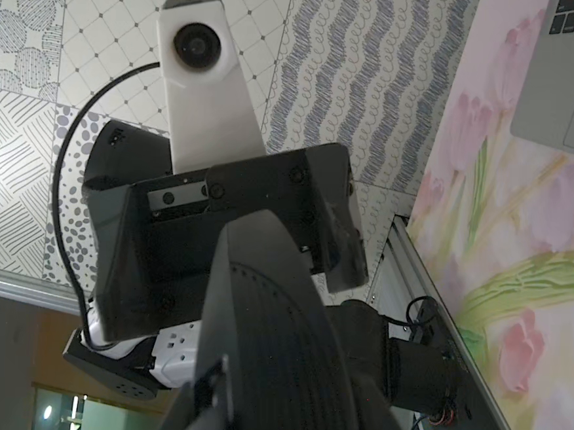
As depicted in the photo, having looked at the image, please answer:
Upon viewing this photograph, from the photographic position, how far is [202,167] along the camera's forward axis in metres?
0.230

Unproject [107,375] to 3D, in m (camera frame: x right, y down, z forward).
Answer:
(-0.199, 0.161, 0.503)

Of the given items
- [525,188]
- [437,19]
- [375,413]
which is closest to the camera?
[375,413]

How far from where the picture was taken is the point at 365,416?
0.087 m

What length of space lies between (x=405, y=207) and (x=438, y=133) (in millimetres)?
158

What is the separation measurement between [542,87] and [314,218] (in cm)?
31.0

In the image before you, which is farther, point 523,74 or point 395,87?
point 395,87

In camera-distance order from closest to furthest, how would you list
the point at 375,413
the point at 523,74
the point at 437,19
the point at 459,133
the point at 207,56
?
the point at 375,413
the point at 207,56
the point at 523,74
the point at 459,133
the point at 437,19

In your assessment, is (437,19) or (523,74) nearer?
(523,74)

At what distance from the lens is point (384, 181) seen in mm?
752

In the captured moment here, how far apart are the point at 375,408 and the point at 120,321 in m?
0.109

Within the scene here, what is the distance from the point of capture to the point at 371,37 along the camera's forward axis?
2.161 ft

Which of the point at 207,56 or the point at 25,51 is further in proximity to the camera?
the point at 25,51

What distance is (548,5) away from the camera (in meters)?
0.415

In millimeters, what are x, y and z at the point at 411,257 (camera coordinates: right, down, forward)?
(185, 54, 679)

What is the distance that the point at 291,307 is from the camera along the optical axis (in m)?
0.091

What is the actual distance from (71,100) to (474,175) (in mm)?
615

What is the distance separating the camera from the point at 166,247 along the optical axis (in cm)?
22.5

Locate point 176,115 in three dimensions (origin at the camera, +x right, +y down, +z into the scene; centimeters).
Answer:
(-5.5, -4.7, 21.3)

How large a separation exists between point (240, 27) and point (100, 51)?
22.6 cm

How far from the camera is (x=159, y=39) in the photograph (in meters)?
0.186

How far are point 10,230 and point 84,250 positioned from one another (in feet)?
0.453

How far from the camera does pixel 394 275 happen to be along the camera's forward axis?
73.3 centimetres
